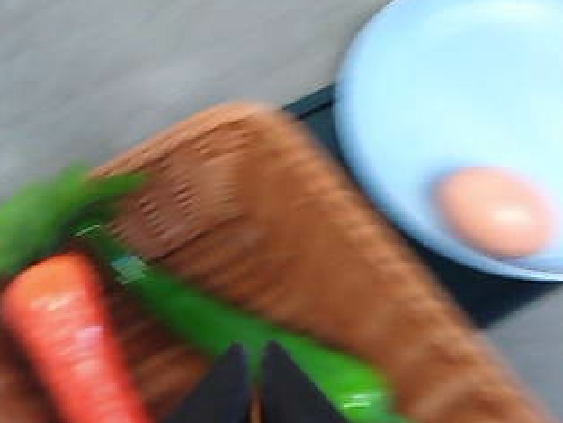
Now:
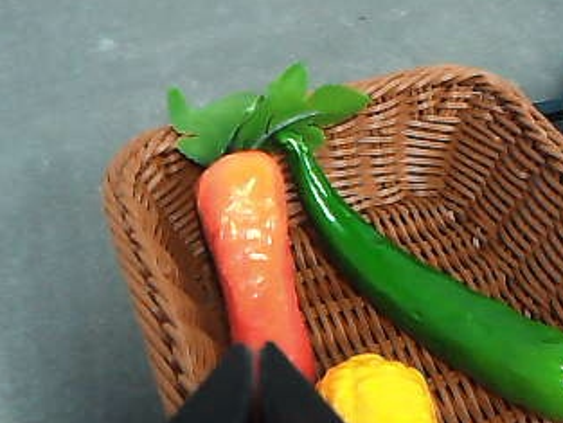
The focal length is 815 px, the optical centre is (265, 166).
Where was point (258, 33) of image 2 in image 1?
[49, 62]
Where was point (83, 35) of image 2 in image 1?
out of view
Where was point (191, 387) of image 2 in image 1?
out of view
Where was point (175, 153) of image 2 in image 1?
out of view
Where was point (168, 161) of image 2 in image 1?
out of view
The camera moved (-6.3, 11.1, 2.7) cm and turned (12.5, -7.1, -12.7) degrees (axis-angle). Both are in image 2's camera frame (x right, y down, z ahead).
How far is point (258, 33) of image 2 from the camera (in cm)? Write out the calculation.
In image 1: (49, 62)
Lens distortion: small
Corrected for the turn = (49, 62) rotated by (-12.5, 7.1, 12.7) degrees = (163, 207)
Parallax in y = 207 - 33 = 174 px
Pixels from centre = 207 - 166 = 41 px
Depth = (focal length · move down - pixels from centre · move ahead) / parallax = (815 · 11.1 - 41 · 2.7) / 174 = (9046.5 - 110.7) / 174 = 8935.8 / 174 = 51.4 cm
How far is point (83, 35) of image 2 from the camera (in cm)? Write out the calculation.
In image 1: out of view, so can't triangulate
Depth by eye ≈ 51.0 cm
